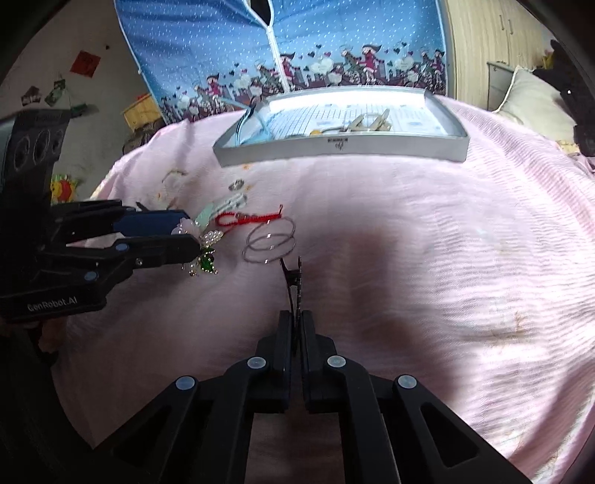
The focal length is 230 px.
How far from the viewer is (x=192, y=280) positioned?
0.544 feet

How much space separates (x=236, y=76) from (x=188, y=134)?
0.689 metres

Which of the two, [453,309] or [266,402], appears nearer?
[266,402]

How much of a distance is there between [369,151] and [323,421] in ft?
0.877

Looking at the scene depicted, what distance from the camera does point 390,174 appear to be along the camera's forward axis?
0.696ft

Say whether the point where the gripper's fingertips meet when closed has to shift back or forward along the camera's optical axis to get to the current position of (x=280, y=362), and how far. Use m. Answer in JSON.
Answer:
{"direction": "back", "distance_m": 0.050}

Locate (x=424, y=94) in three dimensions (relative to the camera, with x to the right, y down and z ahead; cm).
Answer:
(26.4, -33.3, 31.4)

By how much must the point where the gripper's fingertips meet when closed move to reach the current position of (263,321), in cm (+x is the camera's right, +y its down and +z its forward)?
(-1.9, 0.1, 0.6)

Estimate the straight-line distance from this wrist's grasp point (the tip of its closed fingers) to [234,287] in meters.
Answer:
0.054

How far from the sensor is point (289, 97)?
1.356ft

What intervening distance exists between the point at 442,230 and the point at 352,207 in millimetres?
80

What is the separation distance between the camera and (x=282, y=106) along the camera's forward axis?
0.428m

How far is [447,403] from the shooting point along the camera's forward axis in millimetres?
74

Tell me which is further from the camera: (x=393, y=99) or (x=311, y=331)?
(x=393, y=99)

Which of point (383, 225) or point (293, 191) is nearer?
point (383, 225)

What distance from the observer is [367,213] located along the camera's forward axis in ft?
0.598

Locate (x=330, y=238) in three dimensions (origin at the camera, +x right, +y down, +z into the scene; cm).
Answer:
(2.8, -1.6, 17.4)

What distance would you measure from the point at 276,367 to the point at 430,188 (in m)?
0.206

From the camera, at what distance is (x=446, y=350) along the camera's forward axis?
94mm

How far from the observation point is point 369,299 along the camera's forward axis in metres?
0.132

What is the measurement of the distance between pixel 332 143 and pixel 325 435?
275mm

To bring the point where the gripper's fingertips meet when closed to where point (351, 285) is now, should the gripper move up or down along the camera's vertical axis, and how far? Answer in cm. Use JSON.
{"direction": "up", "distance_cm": 2.0}

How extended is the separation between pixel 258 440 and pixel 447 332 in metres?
0.115

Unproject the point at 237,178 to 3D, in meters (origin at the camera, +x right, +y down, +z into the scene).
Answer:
(-0.076, -0.109, 0.288)

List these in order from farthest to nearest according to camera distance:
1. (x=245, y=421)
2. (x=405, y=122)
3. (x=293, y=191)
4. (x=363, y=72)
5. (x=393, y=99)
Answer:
(x=363, y=72)
(x=393, y=99)
(x=405, y=122)
(x=293, y=191)
(x=245, y=421)

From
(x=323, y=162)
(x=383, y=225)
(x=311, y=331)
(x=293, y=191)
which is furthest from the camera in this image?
(x=323, y=162)

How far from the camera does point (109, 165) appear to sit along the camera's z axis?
5.227ft
